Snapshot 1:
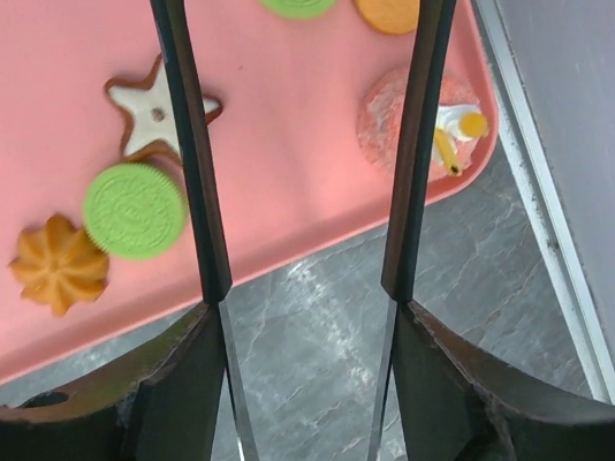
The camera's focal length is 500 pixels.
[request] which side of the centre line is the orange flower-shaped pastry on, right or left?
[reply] left
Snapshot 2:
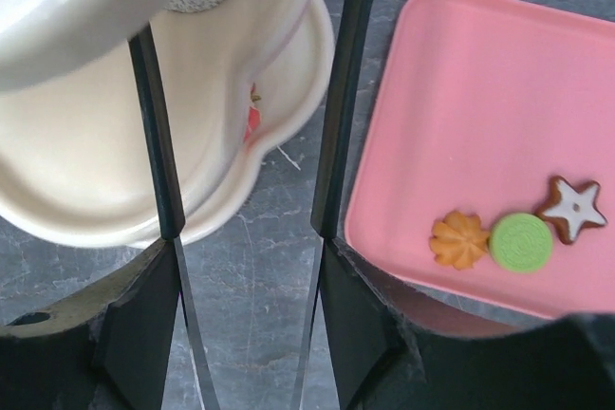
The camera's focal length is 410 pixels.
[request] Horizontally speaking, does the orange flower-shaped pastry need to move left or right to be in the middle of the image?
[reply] left
